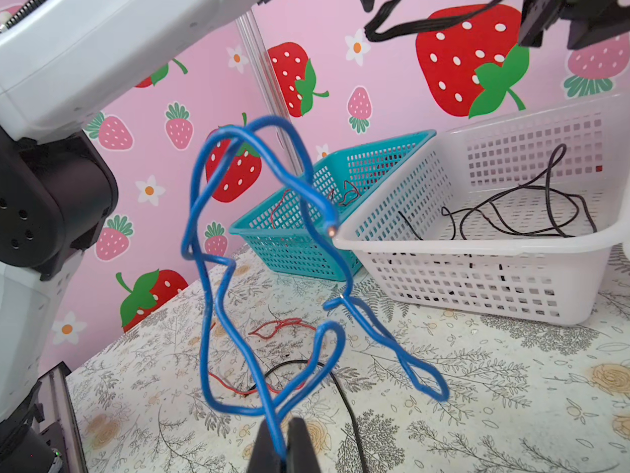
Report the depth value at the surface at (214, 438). 35.0 centimetres
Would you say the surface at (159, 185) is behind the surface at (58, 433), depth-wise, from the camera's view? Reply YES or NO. YES
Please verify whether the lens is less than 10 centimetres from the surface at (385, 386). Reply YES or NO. NO
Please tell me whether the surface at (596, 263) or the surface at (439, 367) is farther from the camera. the surface at (439, 367)
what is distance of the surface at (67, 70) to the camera 18.7 centimetres
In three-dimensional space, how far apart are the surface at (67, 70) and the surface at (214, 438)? 33.8 centimetres
